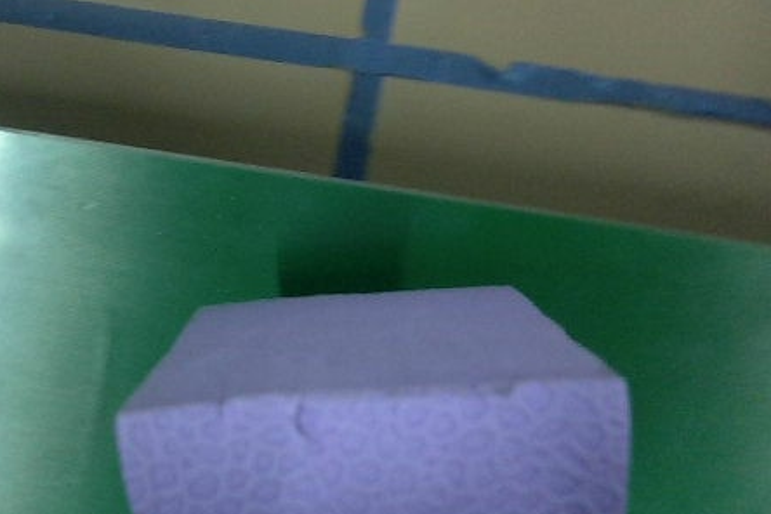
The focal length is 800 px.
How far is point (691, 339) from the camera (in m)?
0.17
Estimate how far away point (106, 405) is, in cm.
17.9
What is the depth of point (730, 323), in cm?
17.4
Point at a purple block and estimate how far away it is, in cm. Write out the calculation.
Location: (382, 464)
Opposite edges: (124, 462), (627, 462)
Apparent span = 627 - 124 = 503 px
Real span ≈ 6.6 cm
Distance = focal length × real span / apparent span = 800 × 6.6 / 503 = 10.5 cm
